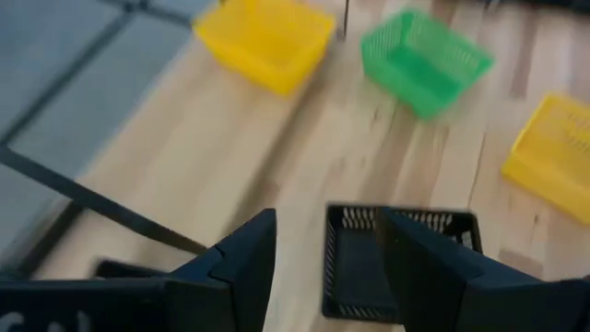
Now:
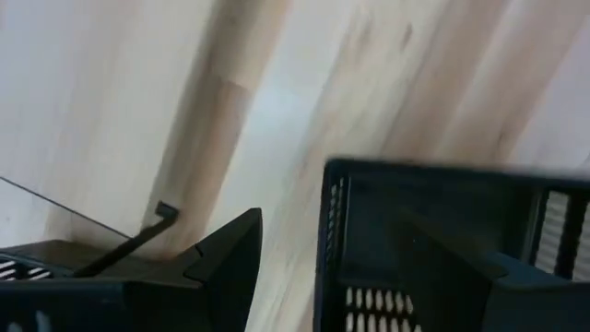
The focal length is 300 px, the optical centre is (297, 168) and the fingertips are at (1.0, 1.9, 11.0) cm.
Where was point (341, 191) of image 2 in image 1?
[336, 230]
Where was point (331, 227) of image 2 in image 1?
[331, 258]
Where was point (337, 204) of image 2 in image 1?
[334, 240]
